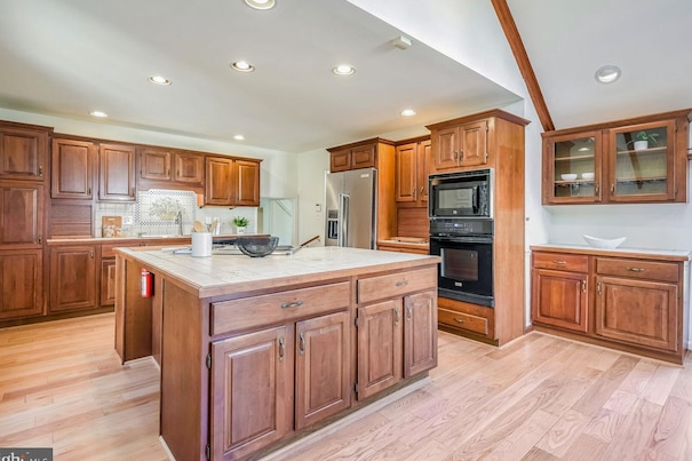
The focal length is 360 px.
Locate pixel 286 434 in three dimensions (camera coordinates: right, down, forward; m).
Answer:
(-0.29, 0.98, 1.72)

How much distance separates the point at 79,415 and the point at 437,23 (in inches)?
133

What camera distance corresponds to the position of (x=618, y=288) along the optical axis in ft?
10.4

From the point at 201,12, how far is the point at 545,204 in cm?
359

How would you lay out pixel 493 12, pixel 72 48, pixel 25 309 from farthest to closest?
pixel 25 309, pixel 493 12, pixel 72 48

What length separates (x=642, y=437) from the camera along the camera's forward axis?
195cm

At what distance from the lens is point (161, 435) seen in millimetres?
1855

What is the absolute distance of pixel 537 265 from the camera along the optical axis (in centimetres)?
368

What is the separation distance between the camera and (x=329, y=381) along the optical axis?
1.89 meters

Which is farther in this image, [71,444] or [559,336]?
[559,336]

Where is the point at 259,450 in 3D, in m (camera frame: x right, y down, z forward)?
(-0.40, 1.00, 1.62)

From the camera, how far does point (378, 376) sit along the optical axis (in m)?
2.15

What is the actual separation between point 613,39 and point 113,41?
3.81 m

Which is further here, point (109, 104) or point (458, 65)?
point (109, 104)

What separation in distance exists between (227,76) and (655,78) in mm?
3609

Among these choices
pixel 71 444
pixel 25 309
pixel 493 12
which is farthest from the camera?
pixel 25 309

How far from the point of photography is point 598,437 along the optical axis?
1952 mm

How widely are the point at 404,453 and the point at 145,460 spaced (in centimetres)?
126

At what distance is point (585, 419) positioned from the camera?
6.99 feet

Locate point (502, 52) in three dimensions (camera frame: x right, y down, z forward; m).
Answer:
(1.39, -1.58, 3.20)

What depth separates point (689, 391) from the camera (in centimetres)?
247

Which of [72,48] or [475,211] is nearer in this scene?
[72,48]

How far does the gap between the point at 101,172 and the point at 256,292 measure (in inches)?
157
